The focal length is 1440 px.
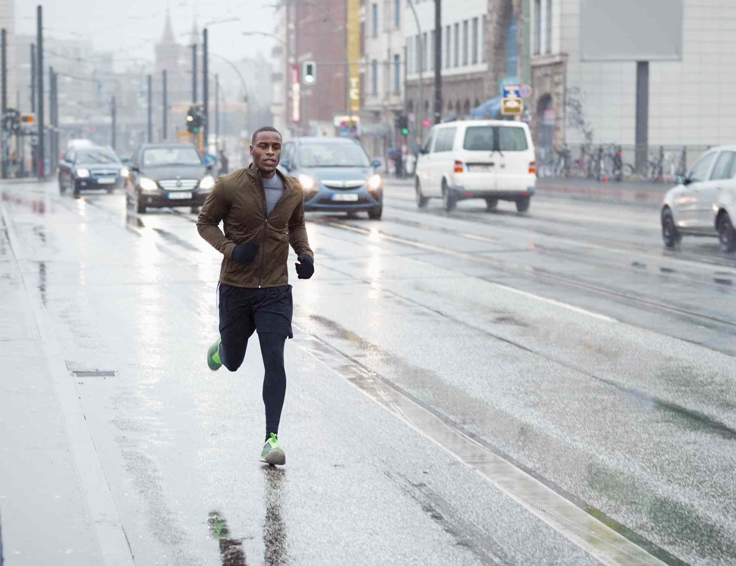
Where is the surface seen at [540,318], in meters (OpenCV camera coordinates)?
(1.47, 0.31, 12.23)

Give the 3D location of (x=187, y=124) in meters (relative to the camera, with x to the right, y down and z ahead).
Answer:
(-8.19, -7.18, 65.25)

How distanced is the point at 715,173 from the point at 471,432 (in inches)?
518

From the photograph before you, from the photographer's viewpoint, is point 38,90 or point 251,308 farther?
point 38,90

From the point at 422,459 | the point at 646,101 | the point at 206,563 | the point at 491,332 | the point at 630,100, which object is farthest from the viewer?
the point at 630,100

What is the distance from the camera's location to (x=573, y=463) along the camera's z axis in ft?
22.1

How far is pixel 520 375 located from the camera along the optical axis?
930cm

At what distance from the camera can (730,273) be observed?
16.6m

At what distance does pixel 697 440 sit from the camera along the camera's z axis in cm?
730

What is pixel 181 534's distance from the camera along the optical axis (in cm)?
548

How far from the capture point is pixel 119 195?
42.9 metres

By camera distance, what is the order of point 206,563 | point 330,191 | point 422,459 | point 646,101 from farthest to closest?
point 646,101
point 330,191
point 422,459
point 206,563

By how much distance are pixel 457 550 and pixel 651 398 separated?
353 cm

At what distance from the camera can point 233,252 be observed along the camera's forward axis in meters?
6.79

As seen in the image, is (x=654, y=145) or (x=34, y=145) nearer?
(x=654, y=145)

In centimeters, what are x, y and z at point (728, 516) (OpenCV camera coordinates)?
(145, 94, 579)

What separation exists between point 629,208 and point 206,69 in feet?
105

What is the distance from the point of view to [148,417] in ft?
25.8

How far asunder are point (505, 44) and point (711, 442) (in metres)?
61.5

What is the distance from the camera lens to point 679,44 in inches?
1992

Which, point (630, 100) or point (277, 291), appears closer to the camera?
point (277, 291)

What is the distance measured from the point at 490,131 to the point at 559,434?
2325cm

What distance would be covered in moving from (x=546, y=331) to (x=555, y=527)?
594 cm
